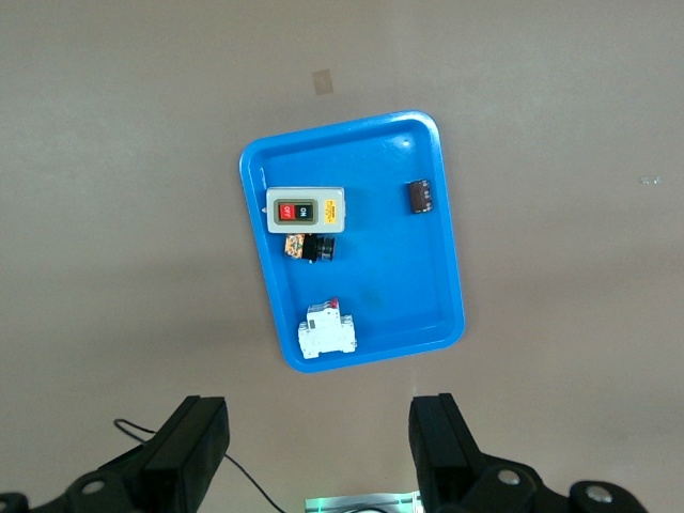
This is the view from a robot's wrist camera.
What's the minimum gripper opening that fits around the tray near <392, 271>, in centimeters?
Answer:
~26.4 cm
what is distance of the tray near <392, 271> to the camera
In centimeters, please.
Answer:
~60.7 cm
